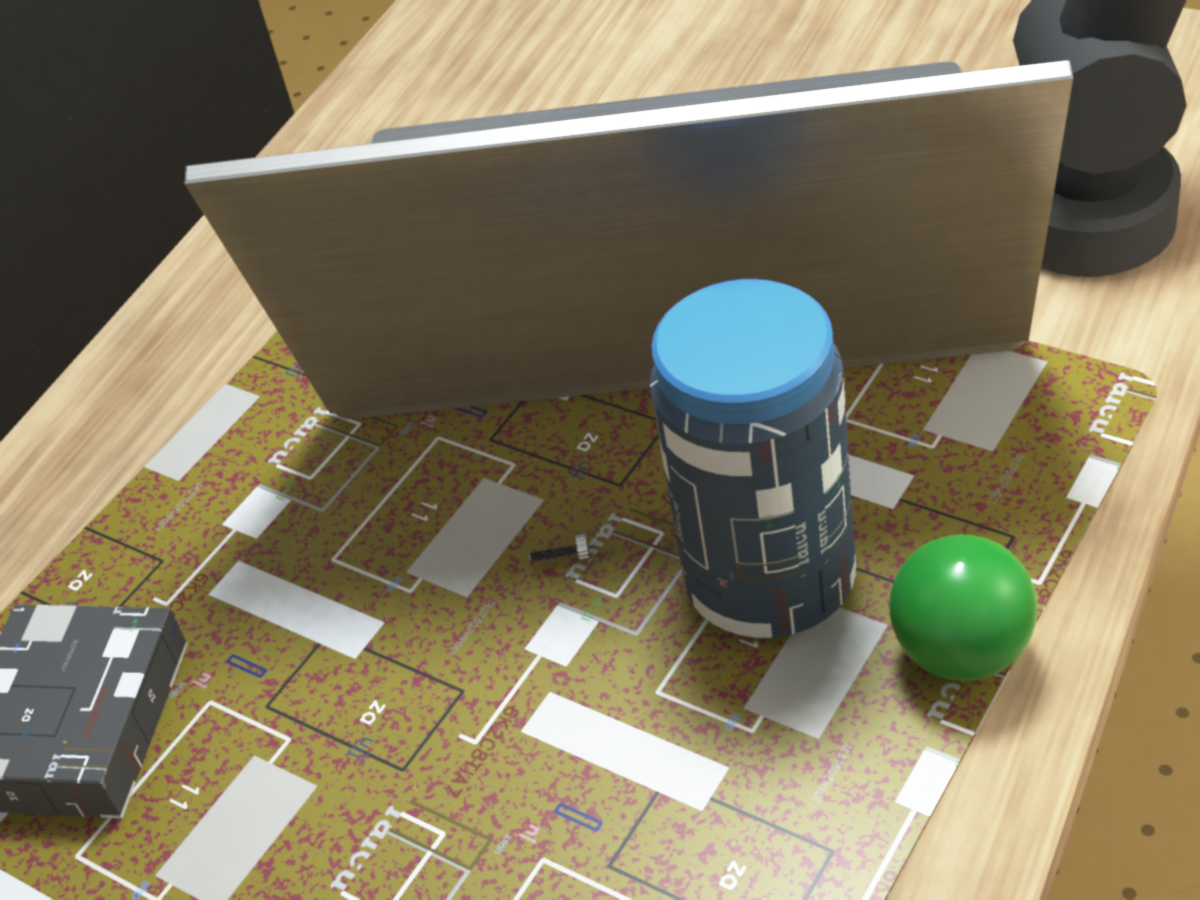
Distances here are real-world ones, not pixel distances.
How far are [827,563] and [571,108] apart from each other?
0.39 meters

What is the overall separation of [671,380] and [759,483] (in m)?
0.05

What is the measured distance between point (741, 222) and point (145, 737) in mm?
323

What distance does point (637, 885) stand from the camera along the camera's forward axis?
671 millimetres

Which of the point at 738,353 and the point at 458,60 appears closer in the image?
the point at 738,353

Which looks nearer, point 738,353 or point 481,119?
point 738,353

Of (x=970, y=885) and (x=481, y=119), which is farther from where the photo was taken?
(x=481, y=119)

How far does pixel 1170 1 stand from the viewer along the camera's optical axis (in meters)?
0.78

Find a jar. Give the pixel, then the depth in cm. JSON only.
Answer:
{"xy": [756, 456], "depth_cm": 66.0}

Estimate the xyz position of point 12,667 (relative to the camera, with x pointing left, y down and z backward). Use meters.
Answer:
(0.246, 0.091, -0.756)

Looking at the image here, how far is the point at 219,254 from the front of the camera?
3.223ft

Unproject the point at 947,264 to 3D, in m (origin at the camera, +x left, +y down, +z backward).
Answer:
(-0.147, -0.079, -0.764)

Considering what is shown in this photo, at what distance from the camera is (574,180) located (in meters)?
0.69

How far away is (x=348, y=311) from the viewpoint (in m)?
0.78

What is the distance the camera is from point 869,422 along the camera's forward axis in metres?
0.82

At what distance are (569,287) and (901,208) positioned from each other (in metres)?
0.14

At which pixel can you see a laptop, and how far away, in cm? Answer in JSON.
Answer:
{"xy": [647, 228], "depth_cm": 72.7}

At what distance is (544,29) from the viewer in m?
1.09

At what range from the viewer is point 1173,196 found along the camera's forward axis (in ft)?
2.80
